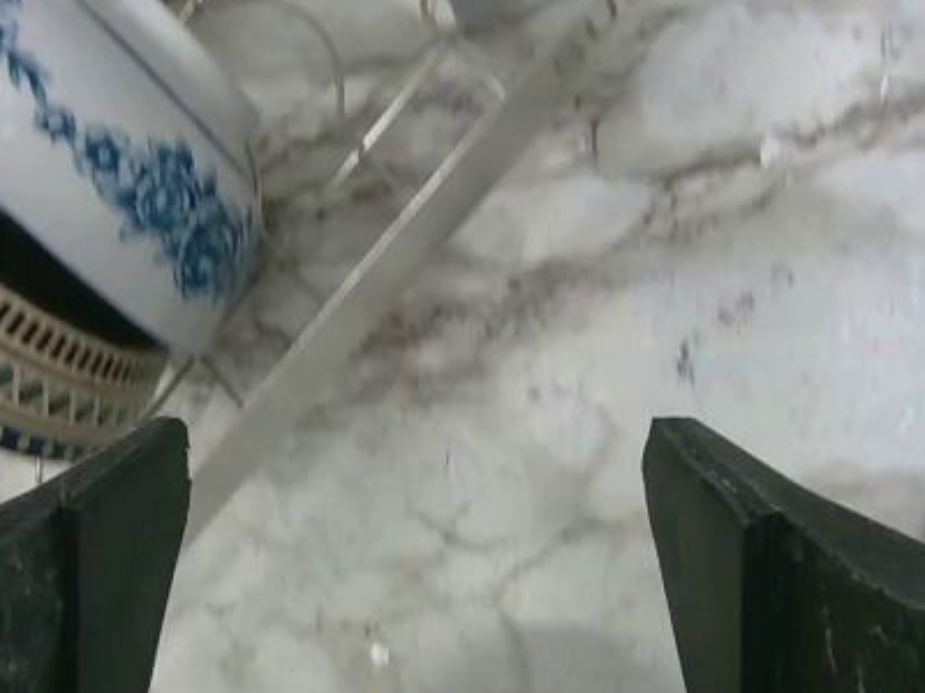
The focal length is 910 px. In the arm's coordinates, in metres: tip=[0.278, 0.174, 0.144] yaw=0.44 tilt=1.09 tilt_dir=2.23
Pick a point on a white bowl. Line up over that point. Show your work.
White bowl: pixel (72, 102)
Spot straight below the gripper: (599, 449)
Gap right in the picture ≈ -0.081 m
Gap up in the picture ≈ 0.070 m
Picture right, in the arm's axes = (cos(yaw), sin(yaw)) = (cos(0.44), sin(0.44)) = (0.905, 0.426)
Picture up, in the arm's axes = (-sin(yaw), cos(yaw)) = (-0.426, 0.905)
Move = gap right × picture right + gap up × picture up = -0.081 × (0.905, 0.426) + 0.070 × (-0.426, 0.905) = (-0.103, 0.029) m
Target = tip + move = (0.278, 0.174) + (-0.103, 0.029) = (0.175, 0.203) m
Length of the move = √((-0.103)² + 0.029²) = 0.107 m
Lined up before the move (within 0.02 m)? 0.107 ≥ 0.02, so no
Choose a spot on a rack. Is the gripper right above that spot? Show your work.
Rack: pixel (375, 165)
Spot straight below the gripper: (599, 449)
Gap right in the picture ≈ -0.072 m
Gap up in the picture ≈ 0.095 m
Picture right, in the arm's axes = (cos(yaw), sin(yaw)) = (cos(0.44), sin(0.44)) = (0.905, 0.426)
Picture up, in the arm's axes = (-sin(yaw), cos(yaw)) = (-0.426, 0.905)
Move = gap right × picture right + gap up × picture up = -0.072 × (0.905, 0.426) + 0.095 × (-0.426, 0.905) = (-0.106, 0.055) m
Target = tip + move = (0.278, 0.174) + (-0.106, 0.055) = (0.172, 0.229) m
Length of the move = √((-0.106)² + 0.055²) = 0.119 m
Lined up (within 0.02 m)? 0.119 ≥ 0.02, so no
